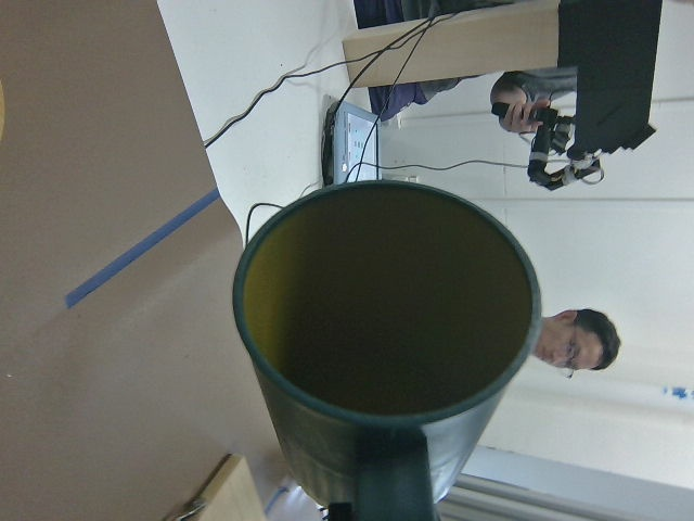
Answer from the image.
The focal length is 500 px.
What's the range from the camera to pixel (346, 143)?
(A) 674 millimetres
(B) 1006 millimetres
B
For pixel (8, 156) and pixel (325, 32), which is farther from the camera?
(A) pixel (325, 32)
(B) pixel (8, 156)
A
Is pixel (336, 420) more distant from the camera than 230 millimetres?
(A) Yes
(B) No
B
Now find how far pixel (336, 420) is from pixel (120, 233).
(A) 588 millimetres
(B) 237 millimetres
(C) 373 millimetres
C
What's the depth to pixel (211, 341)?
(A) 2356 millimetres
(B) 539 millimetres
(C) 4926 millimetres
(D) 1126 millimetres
B
